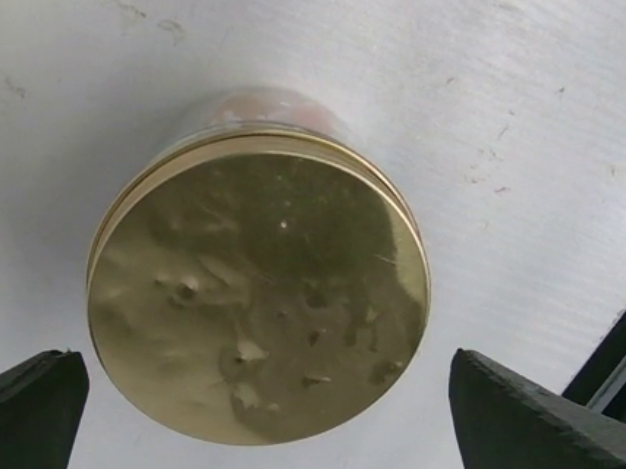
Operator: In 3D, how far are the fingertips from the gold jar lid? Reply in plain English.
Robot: Distance is 2.4cm.
